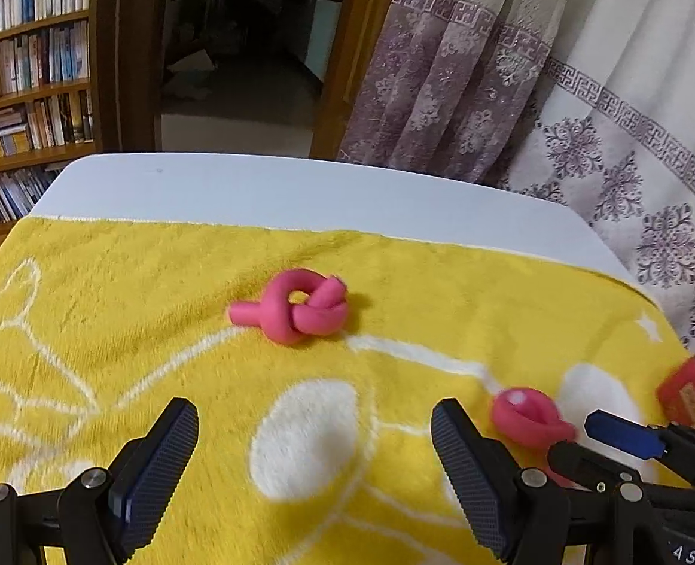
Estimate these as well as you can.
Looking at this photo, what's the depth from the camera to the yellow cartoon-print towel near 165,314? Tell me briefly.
That's 0.208 metres.
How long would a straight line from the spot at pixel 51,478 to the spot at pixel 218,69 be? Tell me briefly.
Estimated: 3.429 metres.
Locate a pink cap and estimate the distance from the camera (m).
I don't see the pink cap anywhere in the frame.
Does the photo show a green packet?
no
